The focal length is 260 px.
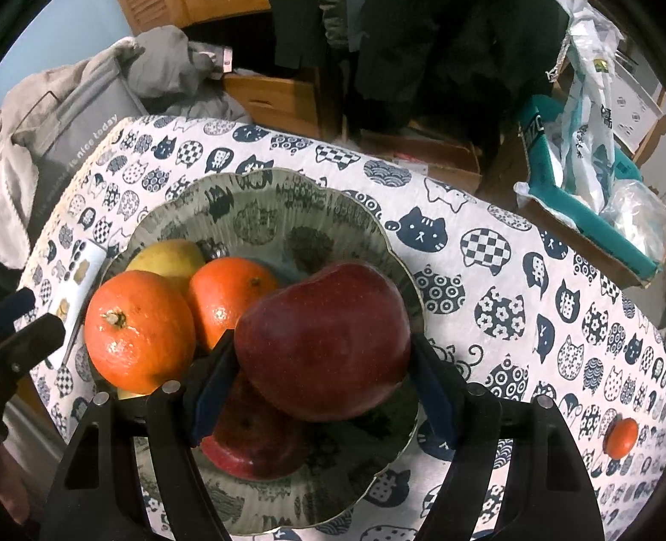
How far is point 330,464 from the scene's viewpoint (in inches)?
5.44

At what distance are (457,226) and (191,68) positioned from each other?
2.226ft

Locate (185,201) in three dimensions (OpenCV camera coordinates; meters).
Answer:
(-0.130, -0.061, 0.202)

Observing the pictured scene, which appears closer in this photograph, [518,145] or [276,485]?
[276,485]

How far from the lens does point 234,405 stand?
0.113m

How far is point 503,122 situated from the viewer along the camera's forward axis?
0.363 metres

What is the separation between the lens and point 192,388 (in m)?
0.070

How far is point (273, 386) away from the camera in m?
0.085

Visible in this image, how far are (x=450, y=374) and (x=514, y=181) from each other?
0.386 metres

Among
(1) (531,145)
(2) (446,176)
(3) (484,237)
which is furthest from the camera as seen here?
(2) (446,176)

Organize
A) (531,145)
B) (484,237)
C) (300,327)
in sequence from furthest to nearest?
(531,145) → (484,237) → (300,327)

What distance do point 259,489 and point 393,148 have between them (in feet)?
2.163

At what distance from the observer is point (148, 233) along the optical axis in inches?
7.29

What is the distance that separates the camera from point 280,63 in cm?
37.8

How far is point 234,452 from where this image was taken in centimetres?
10.0

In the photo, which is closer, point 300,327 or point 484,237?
point 300,327

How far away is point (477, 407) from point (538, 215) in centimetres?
34.4

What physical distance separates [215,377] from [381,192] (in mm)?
175

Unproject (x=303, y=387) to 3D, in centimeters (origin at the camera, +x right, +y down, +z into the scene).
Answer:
(-1.0, 3.9, 8.1)

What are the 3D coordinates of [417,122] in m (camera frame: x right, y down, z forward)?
(0.222, -0.382, 0.585)

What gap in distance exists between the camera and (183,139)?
0.247m

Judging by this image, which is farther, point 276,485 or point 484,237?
point 484,237

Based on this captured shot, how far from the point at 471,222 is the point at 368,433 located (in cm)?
16.7
